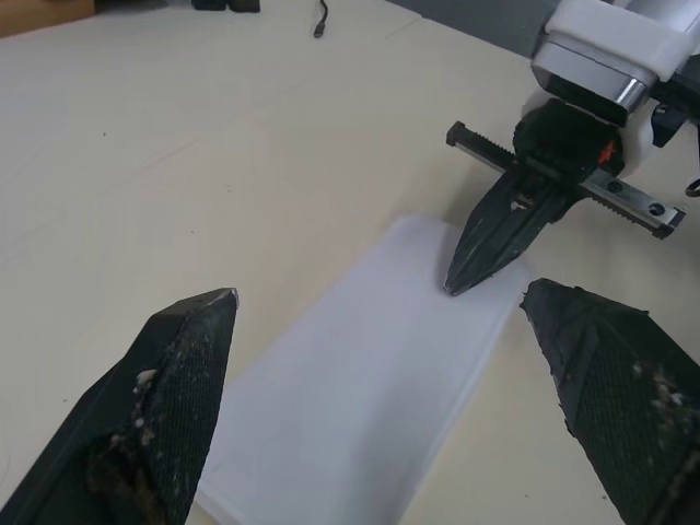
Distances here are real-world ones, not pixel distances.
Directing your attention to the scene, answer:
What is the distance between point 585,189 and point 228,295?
177 millimetres

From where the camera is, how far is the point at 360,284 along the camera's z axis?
0.260 metres

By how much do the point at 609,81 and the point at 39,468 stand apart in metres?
0.189

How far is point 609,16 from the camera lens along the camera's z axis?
5.73 inches

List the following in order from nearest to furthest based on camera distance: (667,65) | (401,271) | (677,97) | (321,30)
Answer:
1. (667,65)
2. (677,97)
3. (401,271)
4. (321,30)

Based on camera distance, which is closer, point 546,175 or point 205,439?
point 205,439

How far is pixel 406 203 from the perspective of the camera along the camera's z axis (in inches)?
12.75

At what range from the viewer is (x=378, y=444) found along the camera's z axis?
199 millimetres

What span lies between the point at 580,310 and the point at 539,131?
0.462 ft

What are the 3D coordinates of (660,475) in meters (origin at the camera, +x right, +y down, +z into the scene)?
(0.045, 0.030, 0.061)

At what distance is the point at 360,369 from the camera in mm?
223

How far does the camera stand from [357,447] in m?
0.196

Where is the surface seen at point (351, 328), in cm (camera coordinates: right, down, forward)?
(0.1, 3.6, 23.8)

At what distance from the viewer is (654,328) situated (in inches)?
2.84

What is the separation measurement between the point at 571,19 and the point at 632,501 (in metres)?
0.153

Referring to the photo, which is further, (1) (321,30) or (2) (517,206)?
(1) (321,30)

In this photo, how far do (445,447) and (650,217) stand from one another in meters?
0.147

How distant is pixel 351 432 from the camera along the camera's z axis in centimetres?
20.0

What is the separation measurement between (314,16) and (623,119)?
1.570 ft

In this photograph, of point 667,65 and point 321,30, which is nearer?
point 667,65

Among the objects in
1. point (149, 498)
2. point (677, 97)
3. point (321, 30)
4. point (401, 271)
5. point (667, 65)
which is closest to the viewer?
point (149, 498)

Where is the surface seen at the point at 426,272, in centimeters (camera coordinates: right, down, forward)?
(4.8, 0.6, 27.7)

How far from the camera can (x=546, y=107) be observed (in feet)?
0.639
